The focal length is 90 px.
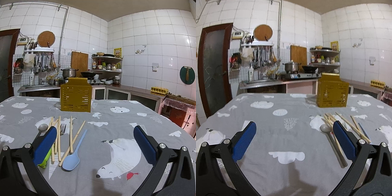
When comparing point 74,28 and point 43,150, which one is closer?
point 43,150

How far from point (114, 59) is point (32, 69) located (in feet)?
5.963

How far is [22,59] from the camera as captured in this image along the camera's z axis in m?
1.089

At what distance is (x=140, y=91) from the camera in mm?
1354

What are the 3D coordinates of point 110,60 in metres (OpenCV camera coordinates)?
(0.331, -0.933, 2.184)

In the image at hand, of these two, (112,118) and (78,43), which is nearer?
(112,118)

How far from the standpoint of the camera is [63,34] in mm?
1528

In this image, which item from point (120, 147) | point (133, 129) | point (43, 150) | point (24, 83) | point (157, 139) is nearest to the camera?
point (43, 150)

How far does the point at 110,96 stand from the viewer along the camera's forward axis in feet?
5.932

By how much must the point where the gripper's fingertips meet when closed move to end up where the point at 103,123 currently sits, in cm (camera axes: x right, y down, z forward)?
(2.4, 6.3, 22.9)

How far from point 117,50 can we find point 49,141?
2517mm

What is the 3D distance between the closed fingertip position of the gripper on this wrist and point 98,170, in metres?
0.115

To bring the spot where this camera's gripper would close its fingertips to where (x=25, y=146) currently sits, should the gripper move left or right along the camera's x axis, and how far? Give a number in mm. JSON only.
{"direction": "left", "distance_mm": 58}

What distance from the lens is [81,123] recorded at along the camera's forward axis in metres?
0.342

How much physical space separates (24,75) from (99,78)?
69.51 inches

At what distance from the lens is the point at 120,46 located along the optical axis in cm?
208.6

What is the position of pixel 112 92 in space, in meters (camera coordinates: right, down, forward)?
(0.283, -0.110, 1.740)

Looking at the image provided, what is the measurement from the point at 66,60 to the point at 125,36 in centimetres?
157.4

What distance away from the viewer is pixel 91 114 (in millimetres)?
429

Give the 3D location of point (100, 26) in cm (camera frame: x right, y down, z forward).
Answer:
(10.5, -205.6, 209.0)

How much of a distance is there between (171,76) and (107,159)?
185.8 centimetres

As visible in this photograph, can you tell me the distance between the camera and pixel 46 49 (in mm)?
1363

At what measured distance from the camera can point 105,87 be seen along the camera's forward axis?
1.827m

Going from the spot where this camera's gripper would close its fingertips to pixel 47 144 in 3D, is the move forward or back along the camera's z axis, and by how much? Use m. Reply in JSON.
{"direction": "back", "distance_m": 0.056}

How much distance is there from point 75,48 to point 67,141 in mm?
2036

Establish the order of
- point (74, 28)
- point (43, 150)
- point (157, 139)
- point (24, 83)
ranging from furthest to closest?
1. point (74, 28)
2. point (24, 83)
3. point (157, 139)
4. point (43, 150)

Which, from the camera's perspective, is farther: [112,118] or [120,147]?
[112,118]
